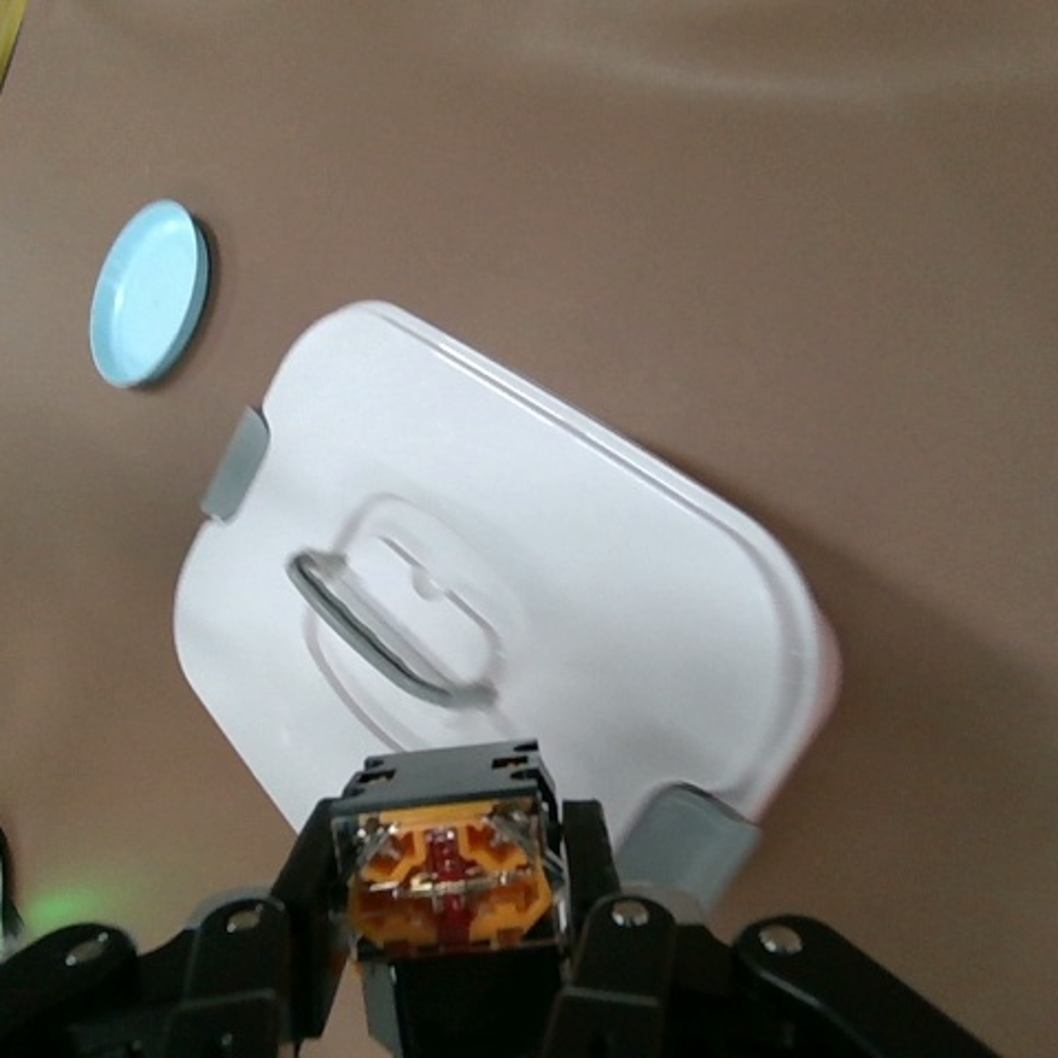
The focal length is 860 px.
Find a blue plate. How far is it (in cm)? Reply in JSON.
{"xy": [148, 298], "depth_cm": 85.0}
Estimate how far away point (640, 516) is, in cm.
32.3
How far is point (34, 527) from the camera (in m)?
0.946
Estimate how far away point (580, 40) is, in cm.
57.8
